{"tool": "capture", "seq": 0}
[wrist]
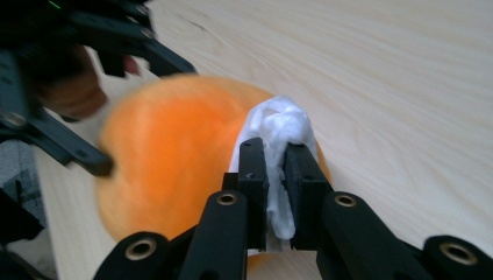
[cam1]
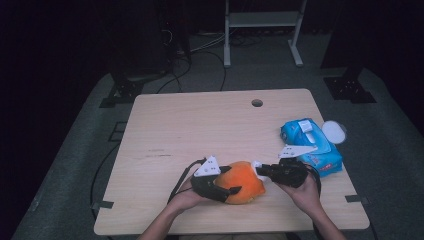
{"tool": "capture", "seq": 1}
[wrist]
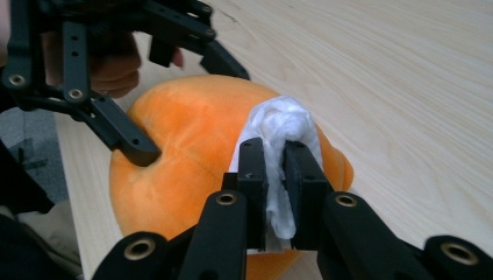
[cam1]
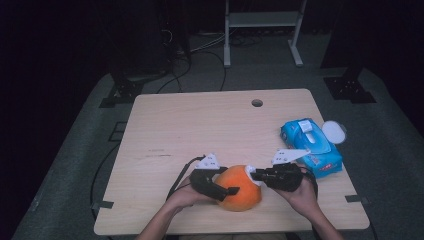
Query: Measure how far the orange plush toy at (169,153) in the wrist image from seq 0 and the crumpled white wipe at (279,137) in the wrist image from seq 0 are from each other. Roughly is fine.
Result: 58mm
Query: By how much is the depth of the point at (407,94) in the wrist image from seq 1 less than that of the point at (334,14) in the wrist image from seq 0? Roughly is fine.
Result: 86mm
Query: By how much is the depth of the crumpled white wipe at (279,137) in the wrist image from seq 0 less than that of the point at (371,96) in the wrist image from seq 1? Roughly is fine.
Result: 150mm
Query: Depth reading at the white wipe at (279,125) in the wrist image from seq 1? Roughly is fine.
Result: 95mm
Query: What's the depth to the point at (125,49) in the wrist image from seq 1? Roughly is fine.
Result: 182mm
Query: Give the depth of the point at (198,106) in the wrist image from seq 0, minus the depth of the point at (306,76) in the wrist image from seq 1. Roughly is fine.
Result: -144mm
